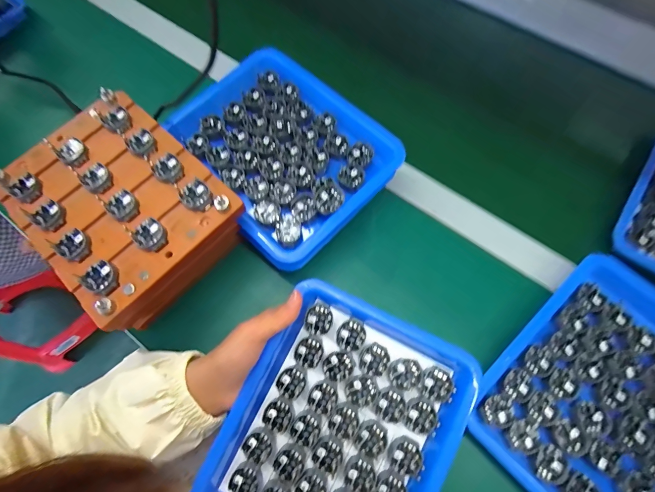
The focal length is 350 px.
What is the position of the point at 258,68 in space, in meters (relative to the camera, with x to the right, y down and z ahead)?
(-0.080, -0.201, 0.399)

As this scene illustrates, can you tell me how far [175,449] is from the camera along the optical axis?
303mm

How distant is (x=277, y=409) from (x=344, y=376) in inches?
2.52

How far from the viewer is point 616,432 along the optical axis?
0.31 metres

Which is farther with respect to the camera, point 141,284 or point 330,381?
point 330,381

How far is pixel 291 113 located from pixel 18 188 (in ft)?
0.88

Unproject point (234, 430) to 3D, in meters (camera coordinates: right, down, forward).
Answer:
(-0.080, 0.157, 0.293)

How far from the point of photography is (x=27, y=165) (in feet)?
1.00

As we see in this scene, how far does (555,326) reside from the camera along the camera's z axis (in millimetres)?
344

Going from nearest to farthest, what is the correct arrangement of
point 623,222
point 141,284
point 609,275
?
1. point 141,284
2. point 609,275
3. point 623,222

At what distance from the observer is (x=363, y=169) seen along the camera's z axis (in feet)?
1.20

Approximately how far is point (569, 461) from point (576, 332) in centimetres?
11.1

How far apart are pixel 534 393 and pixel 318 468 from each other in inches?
8.00

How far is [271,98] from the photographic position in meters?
0.40

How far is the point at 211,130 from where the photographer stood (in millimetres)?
383

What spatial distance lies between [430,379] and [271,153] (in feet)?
0.88

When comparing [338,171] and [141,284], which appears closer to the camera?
[141,284]

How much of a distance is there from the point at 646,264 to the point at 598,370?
14.2 centimetres

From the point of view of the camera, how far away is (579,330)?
13.54 inches

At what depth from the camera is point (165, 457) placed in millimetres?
305

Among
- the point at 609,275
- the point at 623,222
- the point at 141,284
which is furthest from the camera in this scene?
the point at 623,222

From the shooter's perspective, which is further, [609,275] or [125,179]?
[609,275]

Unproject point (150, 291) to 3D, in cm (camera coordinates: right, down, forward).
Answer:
(-14.8, 3.7, 28.4)
